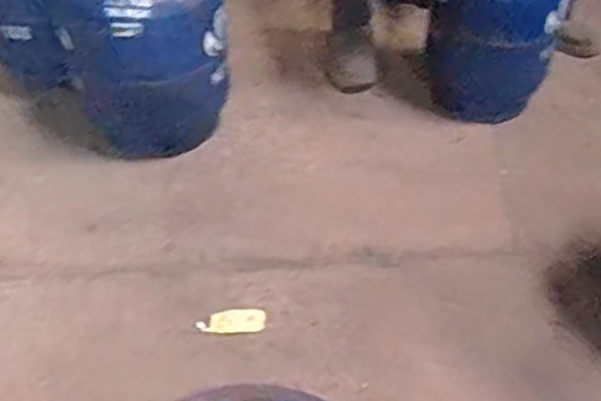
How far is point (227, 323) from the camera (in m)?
1.163
